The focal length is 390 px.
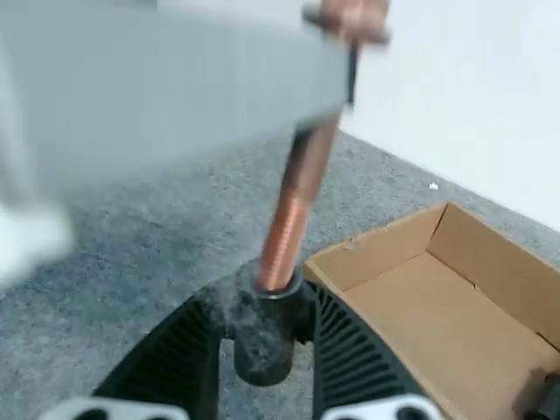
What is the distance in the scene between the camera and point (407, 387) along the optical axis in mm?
81

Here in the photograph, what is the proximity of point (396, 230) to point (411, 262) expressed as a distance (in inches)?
2.02

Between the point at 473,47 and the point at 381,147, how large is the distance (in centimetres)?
15.1

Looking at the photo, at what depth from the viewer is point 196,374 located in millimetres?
88

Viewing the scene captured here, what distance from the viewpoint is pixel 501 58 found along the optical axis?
0.380 metres

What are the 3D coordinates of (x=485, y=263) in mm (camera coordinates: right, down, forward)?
(148, 40, 301)

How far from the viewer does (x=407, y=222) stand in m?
0.292

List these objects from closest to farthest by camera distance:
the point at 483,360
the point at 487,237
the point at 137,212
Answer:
the point at 483,360
the point at 487,237
the point at 137,212

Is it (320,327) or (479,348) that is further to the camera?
(479,348)

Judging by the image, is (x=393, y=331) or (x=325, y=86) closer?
(x=325, y=86)

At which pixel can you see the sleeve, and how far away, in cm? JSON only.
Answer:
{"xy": [262, 346], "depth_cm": 10.6}

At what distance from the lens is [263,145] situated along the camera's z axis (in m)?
0.463

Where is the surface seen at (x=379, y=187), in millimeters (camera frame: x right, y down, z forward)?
(96, -24, 424)

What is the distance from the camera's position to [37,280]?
25.7 centimetres

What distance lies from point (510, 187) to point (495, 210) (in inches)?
1.15

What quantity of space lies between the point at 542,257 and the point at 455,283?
0.111m

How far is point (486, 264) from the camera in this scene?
30.0cm

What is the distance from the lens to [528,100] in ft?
1.242
